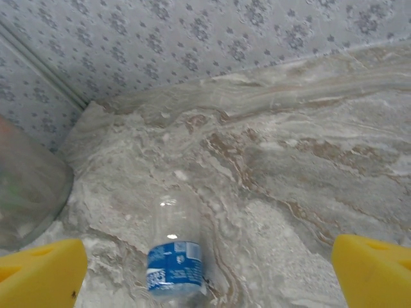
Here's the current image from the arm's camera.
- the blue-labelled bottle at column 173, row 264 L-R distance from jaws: 0.037 m left
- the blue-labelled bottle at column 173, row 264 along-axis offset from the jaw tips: 0.127 m
